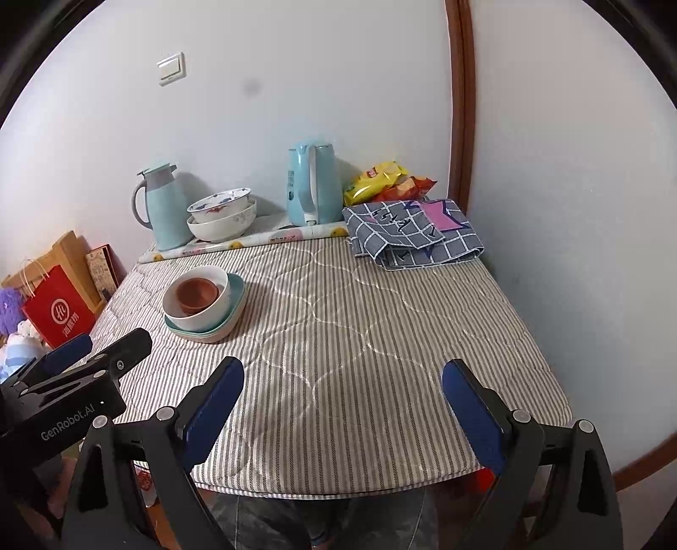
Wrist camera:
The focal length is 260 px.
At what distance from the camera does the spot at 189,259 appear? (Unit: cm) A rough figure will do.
58cm
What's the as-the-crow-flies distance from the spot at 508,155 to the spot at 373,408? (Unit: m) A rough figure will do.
0.61m
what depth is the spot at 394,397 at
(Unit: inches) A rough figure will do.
12in
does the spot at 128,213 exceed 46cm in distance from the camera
yes
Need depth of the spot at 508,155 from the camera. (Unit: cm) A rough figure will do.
47cm
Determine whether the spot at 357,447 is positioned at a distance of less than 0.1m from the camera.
no
